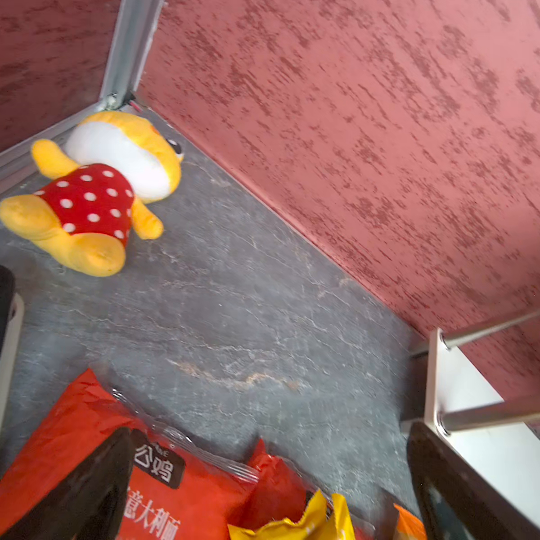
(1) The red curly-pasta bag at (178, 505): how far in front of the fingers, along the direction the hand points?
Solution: Still 2.5 in.
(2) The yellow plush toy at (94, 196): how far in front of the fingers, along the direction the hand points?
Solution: Still 8.5 in.
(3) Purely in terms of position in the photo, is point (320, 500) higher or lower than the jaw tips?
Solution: In the photo, point (320, 500) appears lower than the jaw tips.
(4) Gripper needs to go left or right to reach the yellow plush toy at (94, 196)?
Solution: My answer: left.
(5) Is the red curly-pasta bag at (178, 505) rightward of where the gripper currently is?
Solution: no
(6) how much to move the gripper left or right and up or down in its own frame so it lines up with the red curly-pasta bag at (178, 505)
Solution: Move the gripper 2.5 in to the left and 6.0 in down.
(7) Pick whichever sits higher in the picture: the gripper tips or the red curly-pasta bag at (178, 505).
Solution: In the picture, the gripper tips appear higher than the red curly-pasta bag at (178, 505).
